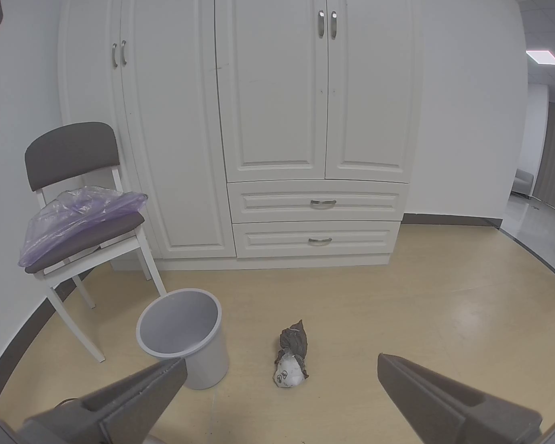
* **the spot at pixel x=375, y=346 depth (from camera):** 0.590 m.
* **measured depth of the spot at pixel x=388, y=288:** 0.860 m.
* **the spot at pixel x=359, y=415 compared to the spot at pixel x=235, y=308, nearer:** The spot at pixel x=359, y=415.
* **the spot at pixel x=248, y=280 distance from viewpoint:** 0.954 m.
* **the spot at pixel x=350, y=297 depth value:** 0.822 m.
* **the spot at pixel x=100, y=353 depth from viewpoint:** 0.509 m.
